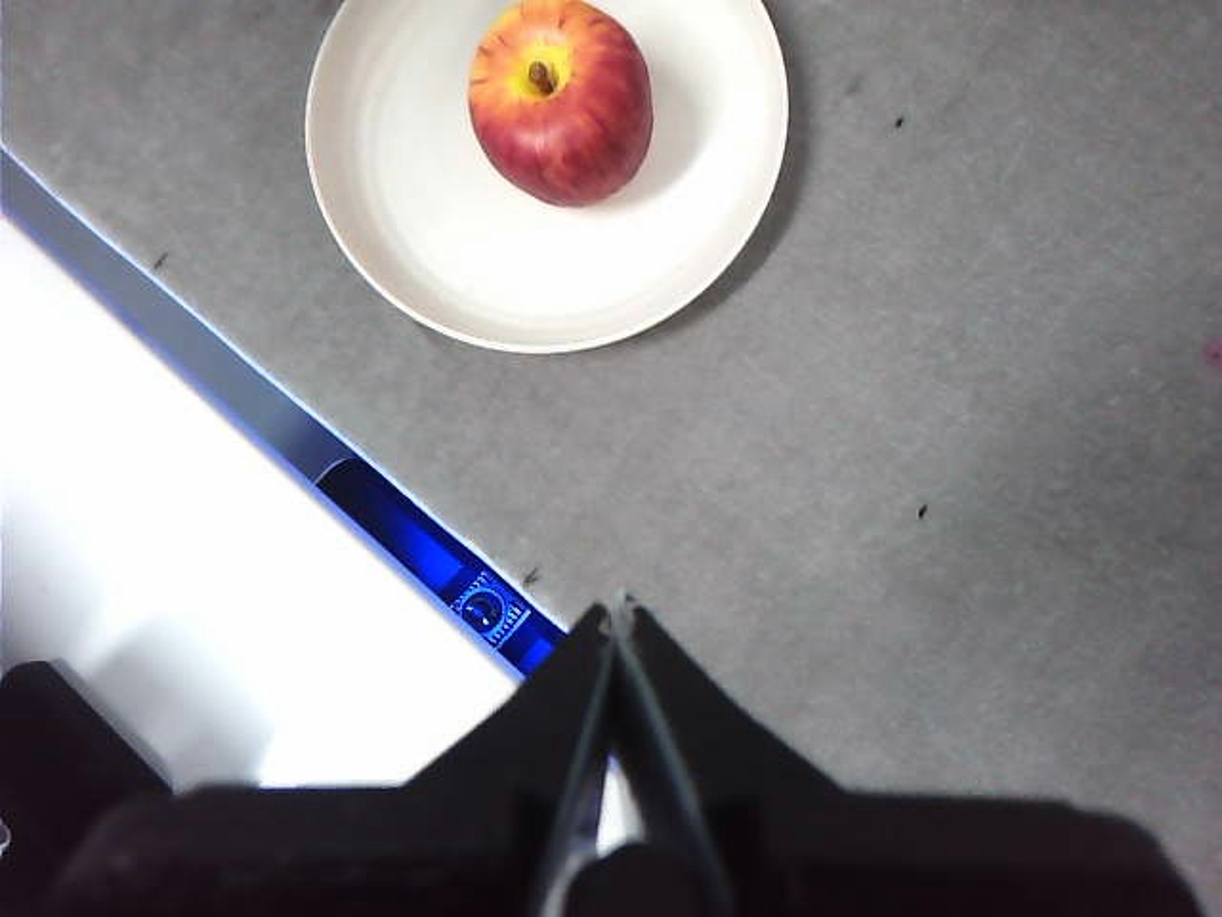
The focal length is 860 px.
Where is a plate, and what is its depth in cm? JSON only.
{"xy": [499, 268], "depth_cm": 37.2}
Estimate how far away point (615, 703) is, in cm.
11.6
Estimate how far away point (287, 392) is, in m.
0.374
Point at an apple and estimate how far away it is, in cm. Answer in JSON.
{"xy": [558, 90], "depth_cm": 31.3}
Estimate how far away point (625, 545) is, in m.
0.358
